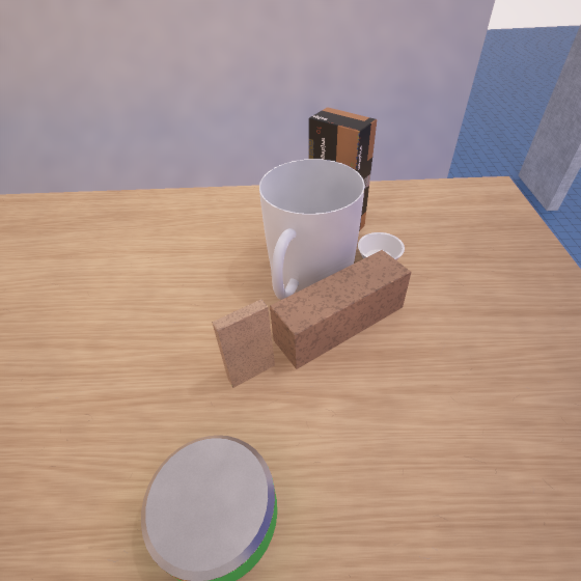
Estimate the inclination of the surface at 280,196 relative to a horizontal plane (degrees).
89°
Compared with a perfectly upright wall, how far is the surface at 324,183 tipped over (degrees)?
1°
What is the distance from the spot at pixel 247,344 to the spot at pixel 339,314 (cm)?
8.4 centimetres
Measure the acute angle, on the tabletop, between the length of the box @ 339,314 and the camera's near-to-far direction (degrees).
59°
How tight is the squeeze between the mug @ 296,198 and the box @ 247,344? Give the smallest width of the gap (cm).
3.6 centimetres
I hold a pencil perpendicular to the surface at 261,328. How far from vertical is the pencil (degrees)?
90°
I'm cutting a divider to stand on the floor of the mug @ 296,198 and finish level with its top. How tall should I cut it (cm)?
11.0 centimetres
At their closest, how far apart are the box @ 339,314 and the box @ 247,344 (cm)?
1.3 centimetres
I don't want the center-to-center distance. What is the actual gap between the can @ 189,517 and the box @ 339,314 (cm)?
8.6 centimetres
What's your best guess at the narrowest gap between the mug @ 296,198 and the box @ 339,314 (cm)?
0.9 centimetres
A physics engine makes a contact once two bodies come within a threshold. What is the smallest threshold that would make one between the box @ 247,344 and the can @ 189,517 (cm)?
5.6 centimetres
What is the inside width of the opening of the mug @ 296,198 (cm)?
9.5 centimetres
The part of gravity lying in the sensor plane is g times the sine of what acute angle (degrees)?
45°
